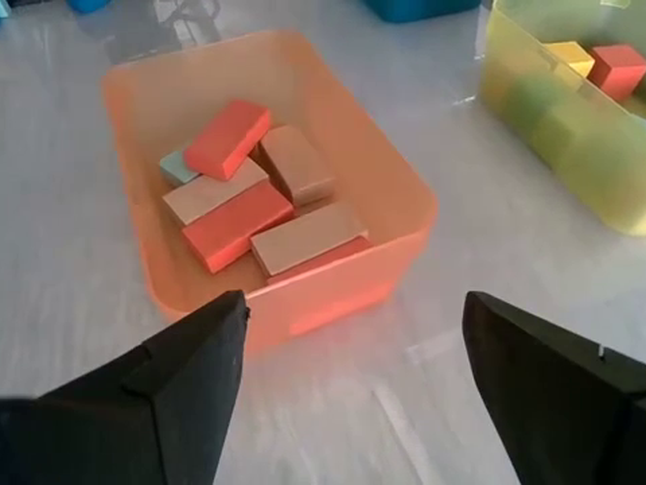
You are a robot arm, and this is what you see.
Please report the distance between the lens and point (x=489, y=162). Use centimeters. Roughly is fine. 31
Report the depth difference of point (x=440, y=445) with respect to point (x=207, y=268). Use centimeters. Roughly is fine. -4
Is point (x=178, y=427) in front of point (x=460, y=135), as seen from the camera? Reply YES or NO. YES.
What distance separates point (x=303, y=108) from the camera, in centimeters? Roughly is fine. 30
